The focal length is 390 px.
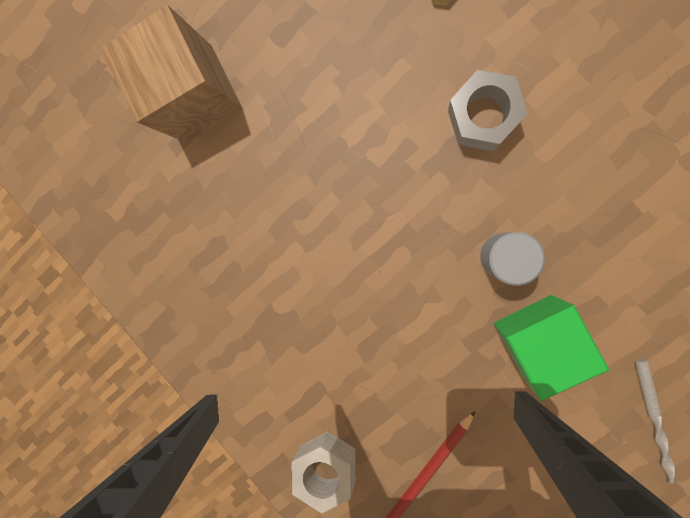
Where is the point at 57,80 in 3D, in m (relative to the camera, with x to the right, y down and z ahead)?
(-0.205, -0.128, 0.295)

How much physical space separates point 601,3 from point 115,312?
38.0cm

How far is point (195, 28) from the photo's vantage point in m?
0.27

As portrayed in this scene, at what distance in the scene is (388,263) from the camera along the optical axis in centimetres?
25.8

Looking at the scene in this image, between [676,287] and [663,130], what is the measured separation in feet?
0.31

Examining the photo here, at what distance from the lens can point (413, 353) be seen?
0.847 ft

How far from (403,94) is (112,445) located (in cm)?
116.0

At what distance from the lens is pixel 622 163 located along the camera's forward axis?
0.23 m

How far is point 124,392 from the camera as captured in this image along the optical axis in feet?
3.35

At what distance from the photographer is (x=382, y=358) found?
0.26m

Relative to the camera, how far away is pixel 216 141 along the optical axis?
275 millimetres

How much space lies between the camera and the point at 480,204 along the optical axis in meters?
0.24

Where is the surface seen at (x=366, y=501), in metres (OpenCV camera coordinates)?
(0.016, 0.167, 0.270)

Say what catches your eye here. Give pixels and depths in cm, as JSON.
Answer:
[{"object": "cylinder", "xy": [512, 258], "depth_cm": 21.0}, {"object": "nut", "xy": [319, 486], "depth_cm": 26.6}, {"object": "pencil", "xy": [431, 467], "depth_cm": 25.3}, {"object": "block", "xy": [551, 346], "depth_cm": 20.4}]

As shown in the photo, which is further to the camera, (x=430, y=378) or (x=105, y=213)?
(x=105, y=213)

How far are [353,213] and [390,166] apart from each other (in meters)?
0.04

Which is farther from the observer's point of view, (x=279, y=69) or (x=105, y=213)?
(x=105, y=213)
